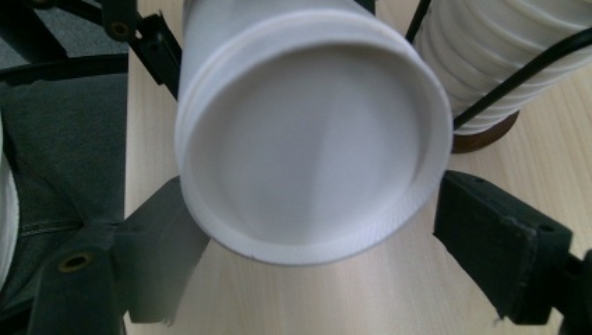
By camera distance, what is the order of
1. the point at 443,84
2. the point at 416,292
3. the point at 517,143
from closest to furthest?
the point at 443,84 < the point at 416,292 < the point at 517,143

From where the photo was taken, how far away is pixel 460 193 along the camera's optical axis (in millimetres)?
86

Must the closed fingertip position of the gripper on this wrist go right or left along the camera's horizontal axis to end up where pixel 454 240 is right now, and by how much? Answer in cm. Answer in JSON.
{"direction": "right", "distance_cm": 3.8}

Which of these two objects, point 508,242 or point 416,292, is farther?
point 416,292

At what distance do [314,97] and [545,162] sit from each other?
0.813 feet

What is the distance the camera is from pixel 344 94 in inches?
3.01

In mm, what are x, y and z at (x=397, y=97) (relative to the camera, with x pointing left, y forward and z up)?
(-26, 79, 18)

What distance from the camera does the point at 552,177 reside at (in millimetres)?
231

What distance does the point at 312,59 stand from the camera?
7.0cm

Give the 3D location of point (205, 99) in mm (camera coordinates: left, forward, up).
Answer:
(20, 69, 15)

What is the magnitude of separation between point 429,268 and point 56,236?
1.132 ft

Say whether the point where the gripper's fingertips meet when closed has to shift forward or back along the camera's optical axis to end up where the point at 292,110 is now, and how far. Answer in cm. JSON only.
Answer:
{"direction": "back", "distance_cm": 3.5}

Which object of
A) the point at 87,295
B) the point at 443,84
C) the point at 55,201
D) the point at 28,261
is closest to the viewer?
the point at 87,295

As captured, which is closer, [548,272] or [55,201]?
[548,272]

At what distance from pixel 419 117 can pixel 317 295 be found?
0.578 ft

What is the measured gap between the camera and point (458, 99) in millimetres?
187

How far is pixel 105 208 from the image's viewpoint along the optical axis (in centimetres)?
33.0

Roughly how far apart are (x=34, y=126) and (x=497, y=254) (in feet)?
1.29

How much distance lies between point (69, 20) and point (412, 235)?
1336 mm

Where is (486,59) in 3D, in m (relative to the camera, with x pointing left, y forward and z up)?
(-0.098, 0.154, 0.055)

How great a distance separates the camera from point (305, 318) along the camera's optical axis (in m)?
0.21

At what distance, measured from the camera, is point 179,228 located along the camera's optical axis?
2.86 inches

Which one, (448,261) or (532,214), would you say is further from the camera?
(448,261)

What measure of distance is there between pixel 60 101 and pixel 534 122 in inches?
17.59

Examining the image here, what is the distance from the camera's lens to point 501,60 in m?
0.15

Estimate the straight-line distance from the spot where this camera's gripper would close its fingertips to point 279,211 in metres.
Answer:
0.02

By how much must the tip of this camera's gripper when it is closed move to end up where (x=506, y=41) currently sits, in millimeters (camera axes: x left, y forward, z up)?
(-90, 29, 66)
